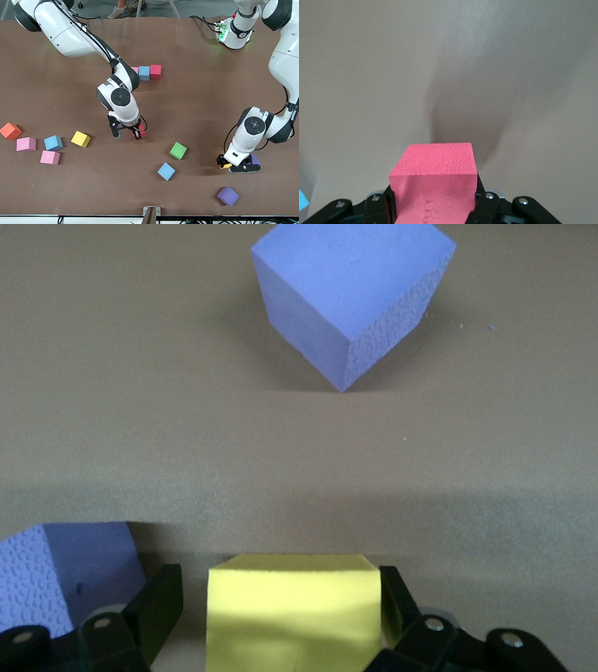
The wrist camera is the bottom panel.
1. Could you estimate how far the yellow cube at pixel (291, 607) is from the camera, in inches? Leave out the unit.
4.8
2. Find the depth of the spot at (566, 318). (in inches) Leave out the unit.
7.9
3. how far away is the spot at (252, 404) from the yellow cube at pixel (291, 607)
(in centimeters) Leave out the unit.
11.4
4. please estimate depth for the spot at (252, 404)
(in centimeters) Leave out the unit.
20.0
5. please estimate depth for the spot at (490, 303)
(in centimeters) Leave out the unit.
20.5
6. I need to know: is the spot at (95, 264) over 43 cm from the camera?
No.
